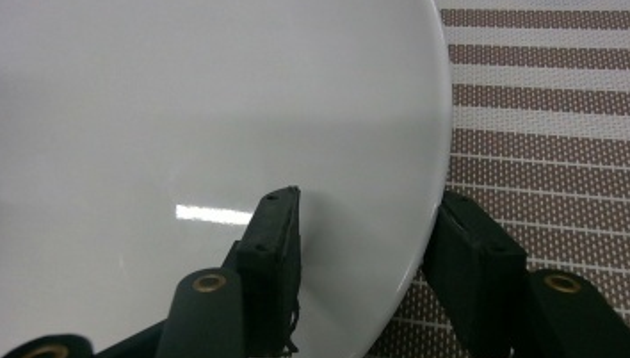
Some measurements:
1. What's the distance from my viewpoint to pixel [509, 241]? Answer in a sentence.
Seen from the camera, pixel [509, 241] lies at a depth of 2.7 inches.
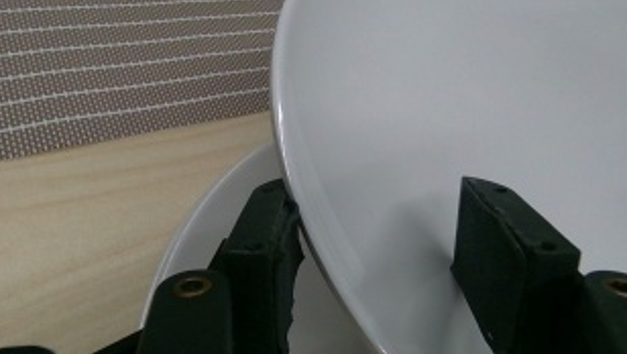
2. What's the distance from my viewpoint to pixel [340, 116]? Answer in a sentence.
Seen from the camera, pixel [340, 116] lies at a depth of 4.6 inches.
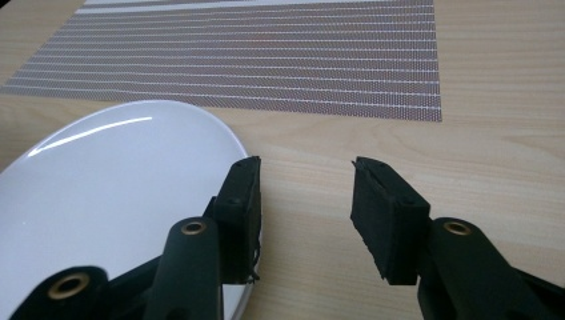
3. What's the distance from my viewpoint to pixel [81, 87]? Answer in a sentence.
Seen from the camera, pixel [81, 87] lies at a depth of 11.6 inches.
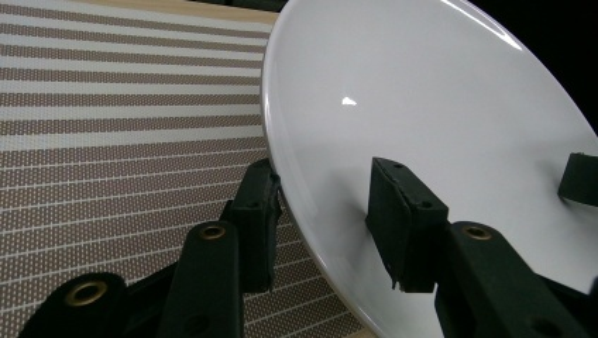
4. What's the distance from my viewpoint to pixel [21, 44]? Answer in a sentence.
Seen from the camera, pixel [21, 44] lies at a depth of 8.4 inches.
